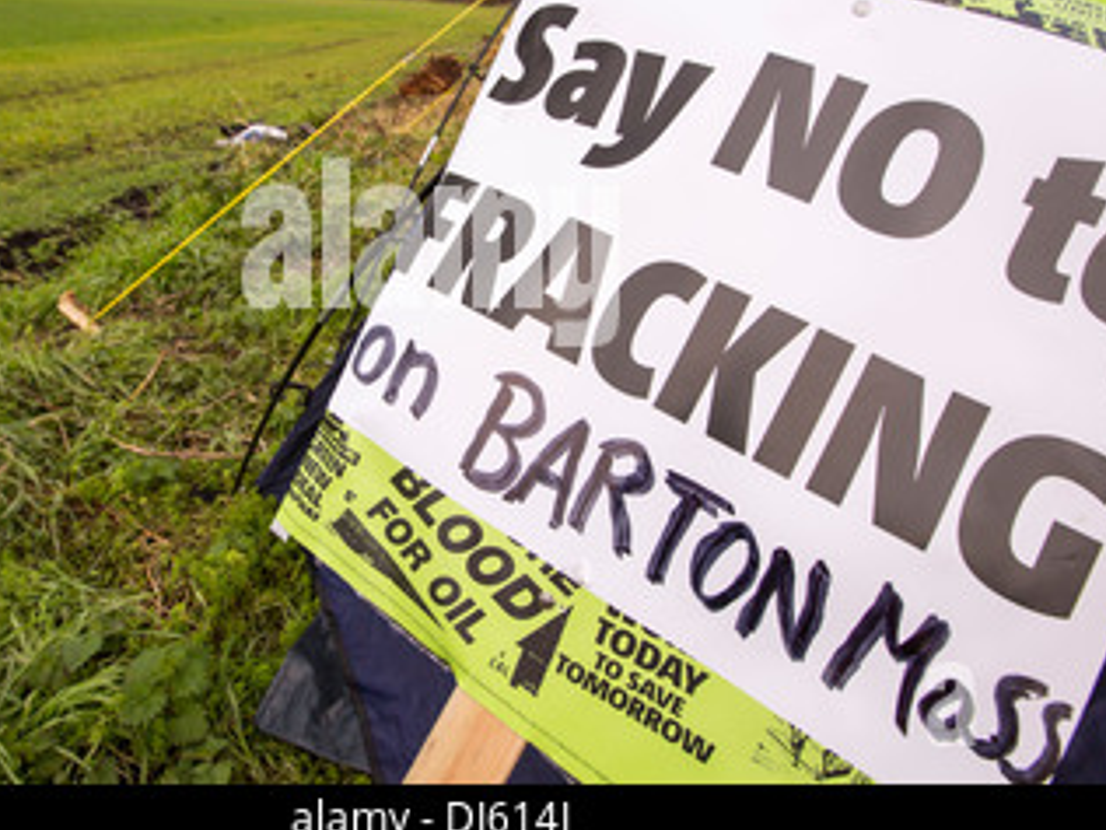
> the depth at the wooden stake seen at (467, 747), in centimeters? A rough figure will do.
about 34 centimeters
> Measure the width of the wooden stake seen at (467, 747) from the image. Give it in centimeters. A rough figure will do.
about 5 centimeters
